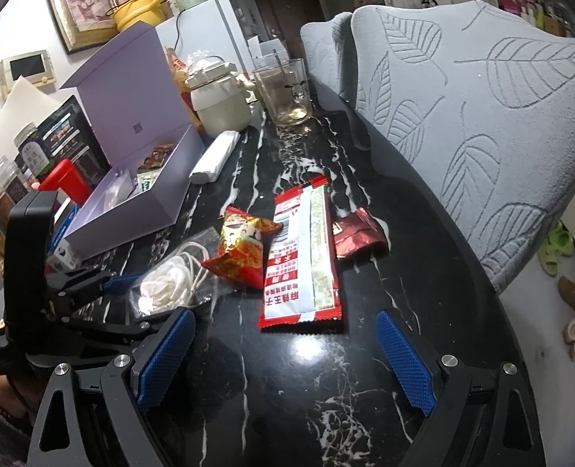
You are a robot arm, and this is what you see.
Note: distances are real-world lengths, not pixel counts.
[INFO] Euclidean distance the point at <412, 95> to the point at <108, 344>: 415mm
[INFO] the point at <380, 422> distance from lens: 97mm
[INFO] deeper of the point at <108, 344> and the point at <395, 302>: the point at <395, 302>
